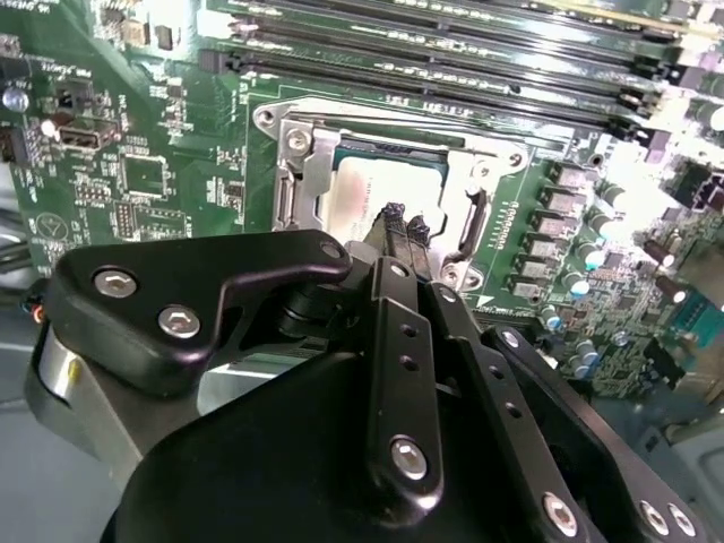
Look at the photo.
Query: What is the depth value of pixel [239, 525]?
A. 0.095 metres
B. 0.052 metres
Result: B.
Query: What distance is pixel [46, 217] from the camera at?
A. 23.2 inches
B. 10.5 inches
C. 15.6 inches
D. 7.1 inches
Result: D.
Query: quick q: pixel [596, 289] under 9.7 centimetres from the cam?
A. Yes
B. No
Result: B.
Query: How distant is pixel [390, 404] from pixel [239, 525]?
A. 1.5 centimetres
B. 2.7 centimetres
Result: B.
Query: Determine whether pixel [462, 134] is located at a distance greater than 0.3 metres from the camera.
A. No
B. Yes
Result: A.
